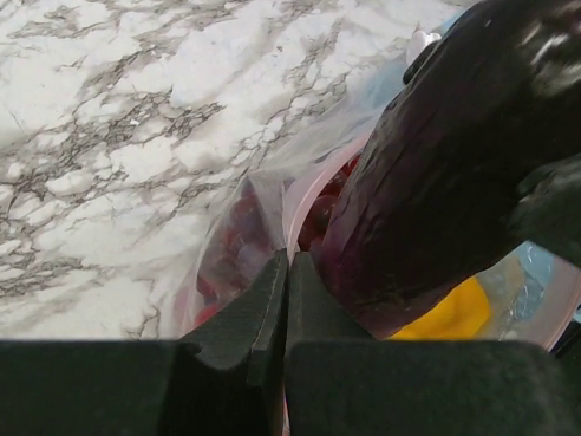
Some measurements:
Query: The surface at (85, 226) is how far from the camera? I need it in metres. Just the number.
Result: 0.418
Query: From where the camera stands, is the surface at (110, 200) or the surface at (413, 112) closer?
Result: surface at (413, 112)
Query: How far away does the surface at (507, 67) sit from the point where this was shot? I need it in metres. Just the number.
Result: 0.074
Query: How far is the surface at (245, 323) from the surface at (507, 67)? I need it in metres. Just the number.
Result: 0.064
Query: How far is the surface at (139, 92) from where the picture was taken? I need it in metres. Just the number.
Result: 0.472
